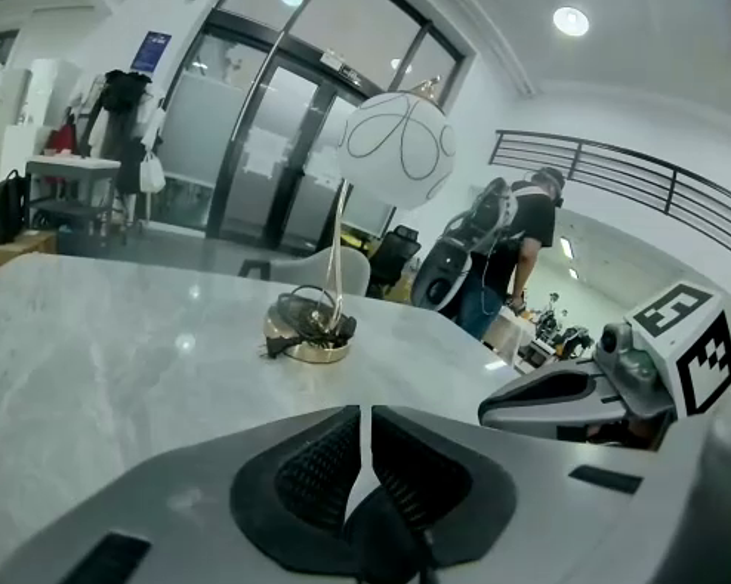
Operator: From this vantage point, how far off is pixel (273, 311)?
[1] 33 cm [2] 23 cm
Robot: [1]
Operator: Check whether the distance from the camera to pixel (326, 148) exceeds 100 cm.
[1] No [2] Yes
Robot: [2]
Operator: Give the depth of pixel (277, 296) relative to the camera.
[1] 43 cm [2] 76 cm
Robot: [1]
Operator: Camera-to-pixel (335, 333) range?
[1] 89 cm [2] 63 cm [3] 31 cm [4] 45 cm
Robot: [3]
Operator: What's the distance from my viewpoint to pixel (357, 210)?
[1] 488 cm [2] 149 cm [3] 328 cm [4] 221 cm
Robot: [3]
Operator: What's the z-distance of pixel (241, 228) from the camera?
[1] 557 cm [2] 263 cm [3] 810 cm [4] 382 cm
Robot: [2]
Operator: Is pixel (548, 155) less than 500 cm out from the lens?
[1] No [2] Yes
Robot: [2]
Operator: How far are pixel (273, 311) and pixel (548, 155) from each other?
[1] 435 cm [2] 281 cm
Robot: [1]
